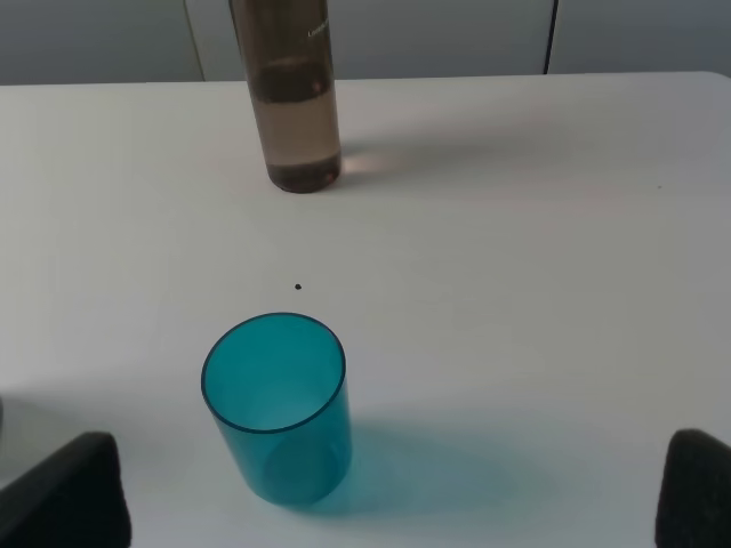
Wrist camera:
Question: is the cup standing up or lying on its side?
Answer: it's standing upright with its open end facing up.

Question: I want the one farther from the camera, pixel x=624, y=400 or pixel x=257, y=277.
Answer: pixel x=257, y=277

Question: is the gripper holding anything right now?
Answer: no, the gripper's fingers are wide apart and not holding anything.

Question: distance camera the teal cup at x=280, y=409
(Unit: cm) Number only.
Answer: 40.6

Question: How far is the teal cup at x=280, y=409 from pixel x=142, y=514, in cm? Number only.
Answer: 9.3

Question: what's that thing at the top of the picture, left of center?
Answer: it's a see-through brownish bottle or tall container with some liquid in it.

